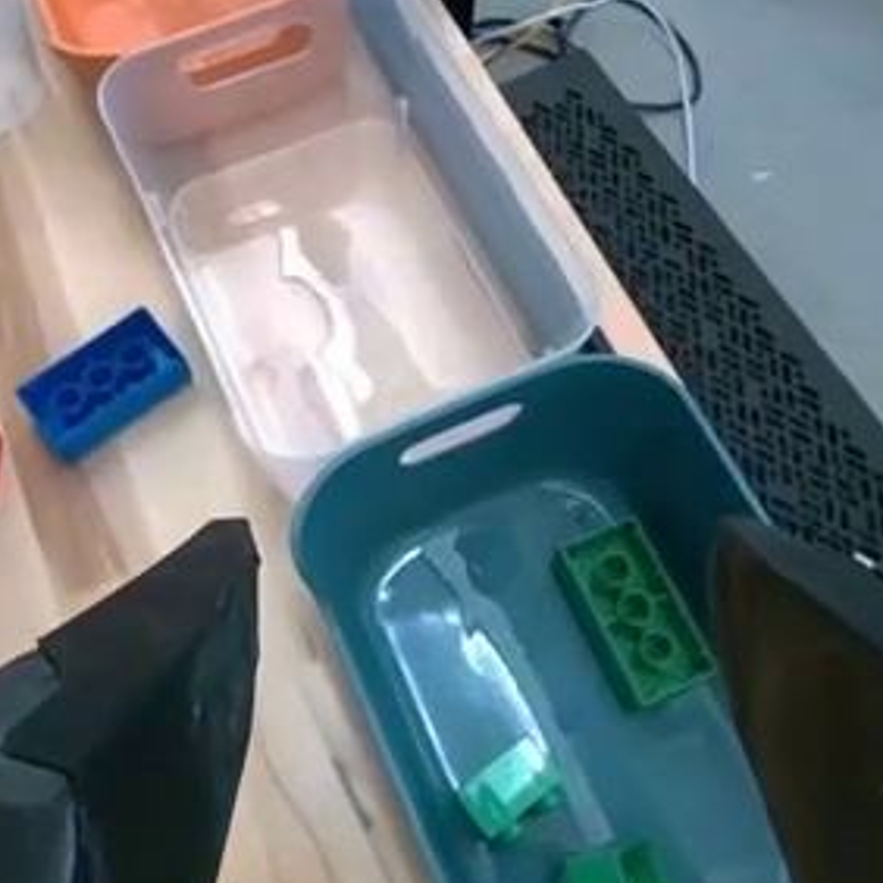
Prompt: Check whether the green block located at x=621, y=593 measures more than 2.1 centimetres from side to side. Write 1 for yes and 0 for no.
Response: 1

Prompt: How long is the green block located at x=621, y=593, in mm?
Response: I make the green block located at x=621, y=593 about 64 millimetres.

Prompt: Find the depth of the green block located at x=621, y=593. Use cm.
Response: That's 38.2 centimetres.

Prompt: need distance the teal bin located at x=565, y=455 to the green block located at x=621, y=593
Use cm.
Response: Roughly 5.7 centimetres in a straight line.

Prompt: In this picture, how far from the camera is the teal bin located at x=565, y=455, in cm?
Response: Roughly 40.1 centimetres.

